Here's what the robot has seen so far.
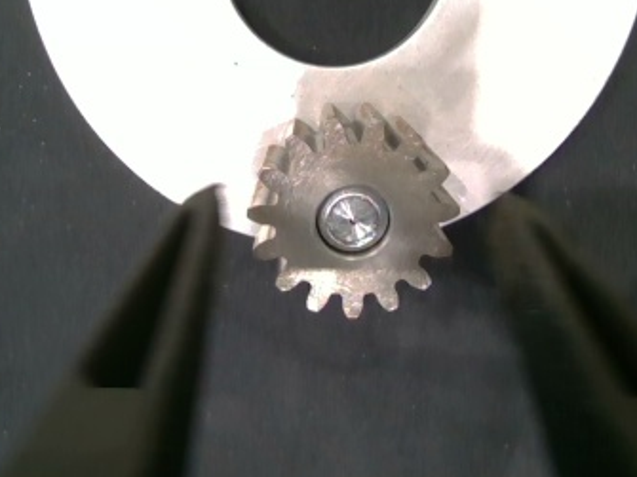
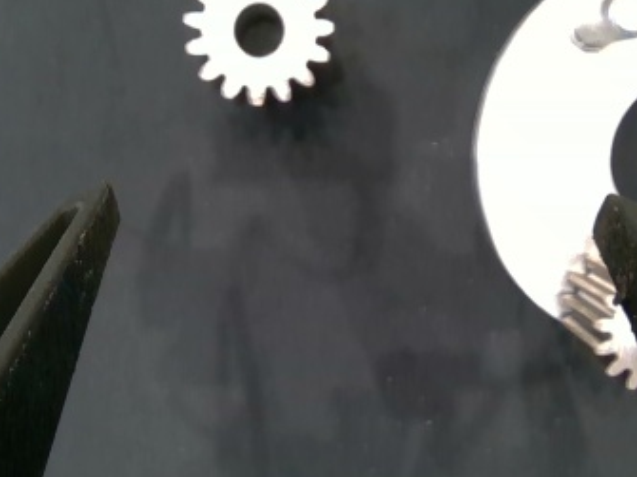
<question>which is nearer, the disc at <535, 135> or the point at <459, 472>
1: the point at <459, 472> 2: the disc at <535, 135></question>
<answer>2</answer>
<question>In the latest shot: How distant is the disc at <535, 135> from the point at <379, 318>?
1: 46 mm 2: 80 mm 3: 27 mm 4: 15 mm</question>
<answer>2</answer>
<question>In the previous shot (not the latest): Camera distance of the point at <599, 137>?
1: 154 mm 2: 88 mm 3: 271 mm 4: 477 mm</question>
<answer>1</answer>
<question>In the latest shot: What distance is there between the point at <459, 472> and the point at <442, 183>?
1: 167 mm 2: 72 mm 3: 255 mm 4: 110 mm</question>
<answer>4</answer>
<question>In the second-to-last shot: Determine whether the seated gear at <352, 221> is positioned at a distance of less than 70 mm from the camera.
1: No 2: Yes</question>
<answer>1</answer>
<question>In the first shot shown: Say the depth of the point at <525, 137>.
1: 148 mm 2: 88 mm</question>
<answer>1</answer>
